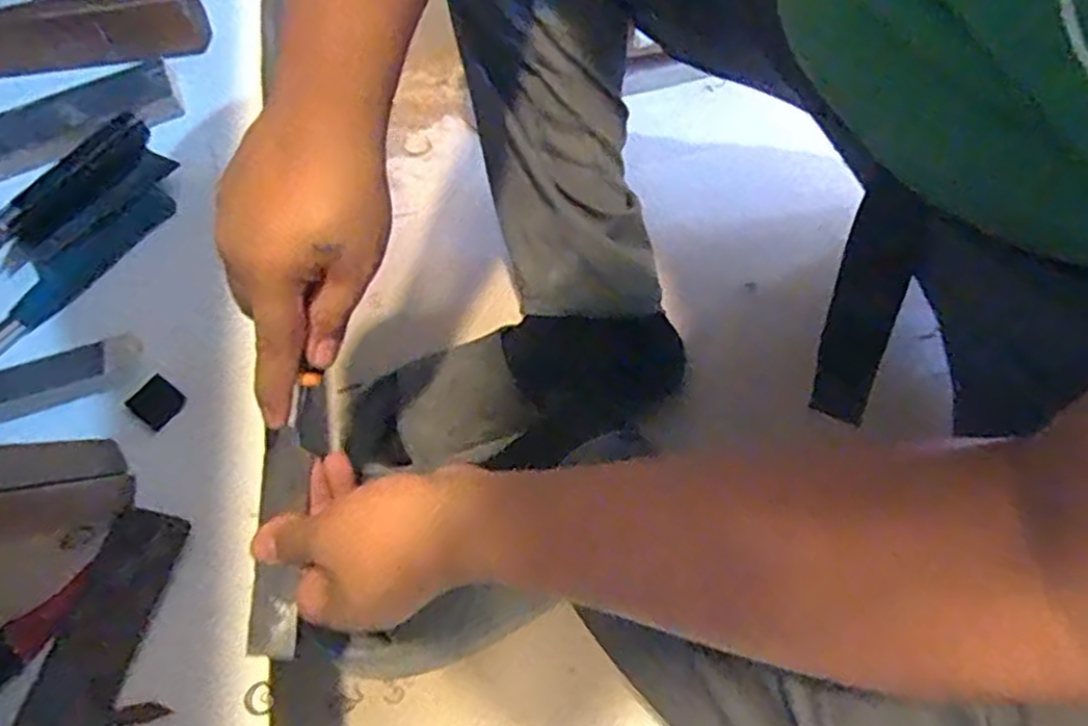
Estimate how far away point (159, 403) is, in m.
0.46
